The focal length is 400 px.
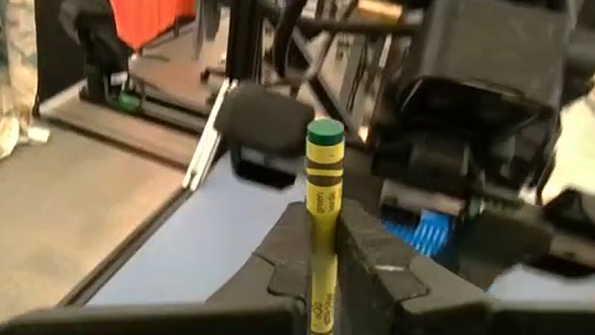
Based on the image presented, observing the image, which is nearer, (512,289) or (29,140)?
(512,289)

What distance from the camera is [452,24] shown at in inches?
5.70

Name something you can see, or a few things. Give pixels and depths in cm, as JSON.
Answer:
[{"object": "crayon", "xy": [322, 229], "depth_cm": 10.2}]

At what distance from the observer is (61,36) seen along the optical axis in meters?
2.019

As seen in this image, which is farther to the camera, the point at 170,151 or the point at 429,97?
the point at 170,151

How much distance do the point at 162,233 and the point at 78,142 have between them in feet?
5.700

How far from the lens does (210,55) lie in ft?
9.941

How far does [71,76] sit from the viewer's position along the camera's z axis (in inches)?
86.11

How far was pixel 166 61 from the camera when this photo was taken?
2.926 meters

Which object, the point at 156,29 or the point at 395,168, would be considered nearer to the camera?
the point at 395,168

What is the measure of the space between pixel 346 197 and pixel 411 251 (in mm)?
94

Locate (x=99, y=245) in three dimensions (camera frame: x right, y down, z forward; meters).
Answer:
(-0.711, 0.279, 1.429)

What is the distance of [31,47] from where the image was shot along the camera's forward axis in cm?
172.5

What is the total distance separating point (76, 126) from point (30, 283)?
39.69 inches

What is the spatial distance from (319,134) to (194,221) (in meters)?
0.408

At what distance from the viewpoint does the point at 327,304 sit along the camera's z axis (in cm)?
11.9

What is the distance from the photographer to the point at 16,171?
5.487 ft

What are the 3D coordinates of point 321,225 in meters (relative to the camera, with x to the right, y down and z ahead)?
(0.006, 0.014, 0.101)
